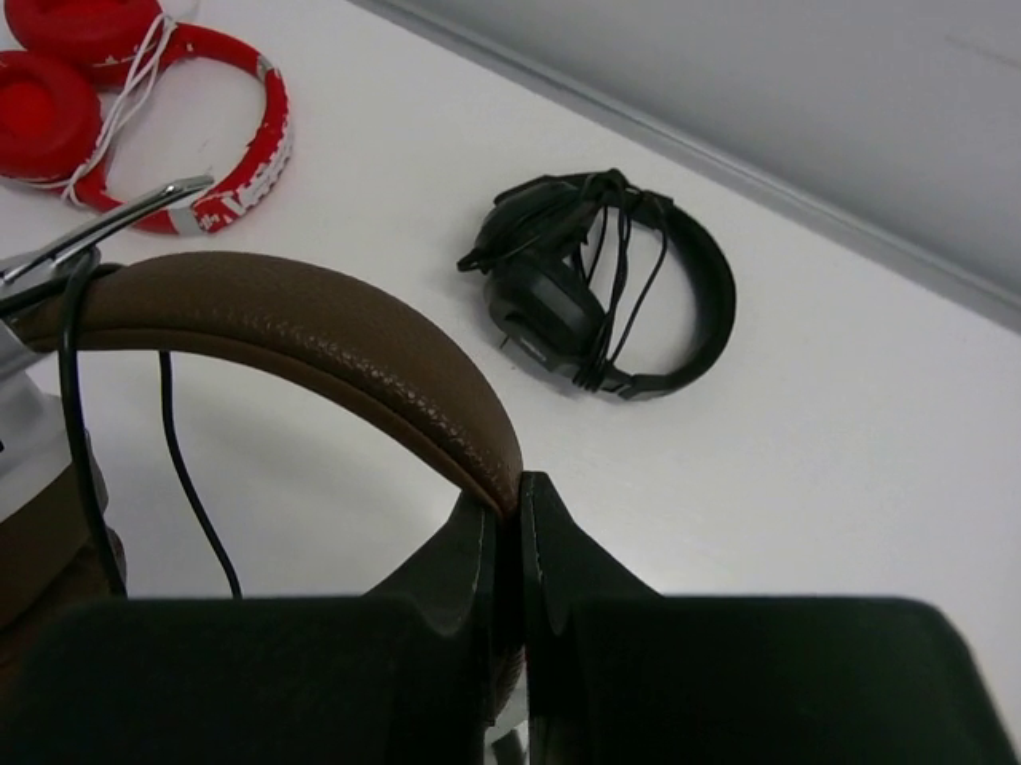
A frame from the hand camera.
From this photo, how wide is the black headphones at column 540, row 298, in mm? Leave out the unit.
188

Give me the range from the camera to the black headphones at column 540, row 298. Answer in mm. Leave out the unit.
394

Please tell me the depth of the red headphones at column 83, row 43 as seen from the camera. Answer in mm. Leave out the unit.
414

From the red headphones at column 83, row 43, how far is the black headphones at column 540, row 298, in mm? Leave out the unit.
350

